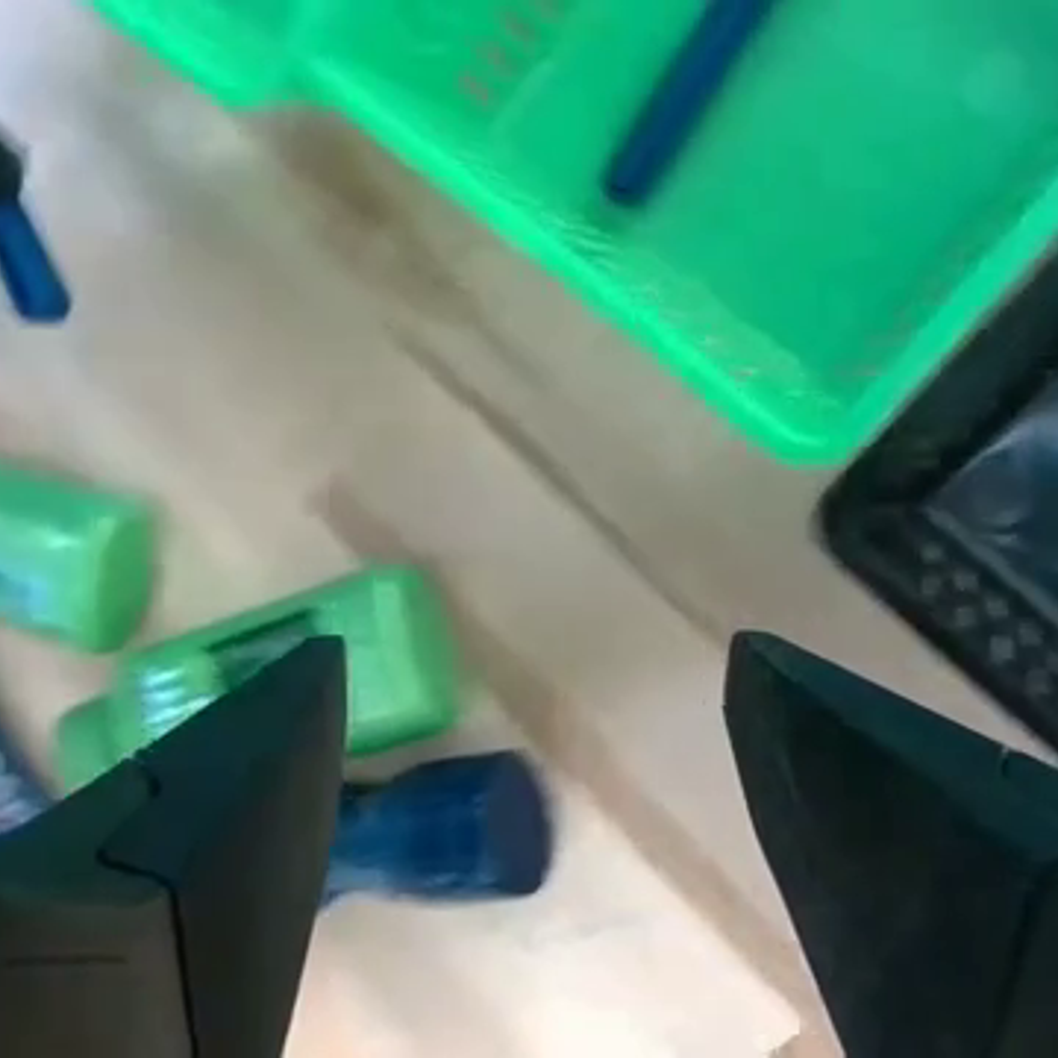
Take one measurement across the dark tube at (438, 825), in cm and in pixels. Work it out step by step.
Real size ≈ 2.6 cm
Opposite edges: (437, 763), (440, 901)
Apparent size = √((440 − 437)² + (901 − 763)²) = 138 px
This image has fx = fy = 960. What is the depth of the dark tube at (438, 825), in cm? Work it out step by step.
Distance from the camera = focal length × real size / apparent size = 960 × 2.6 / 138 = 18.1 cm
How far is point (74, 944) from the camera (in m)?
0.046
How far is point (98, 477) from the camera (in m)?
0.249
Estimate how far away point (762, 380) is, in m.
0.156
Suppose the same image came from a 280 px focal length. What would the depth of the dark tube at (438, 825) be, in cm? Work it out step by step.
Distance from the camera = focal length × real size / apparent size = 280 × 2.6 / 138 = 5.3 cm
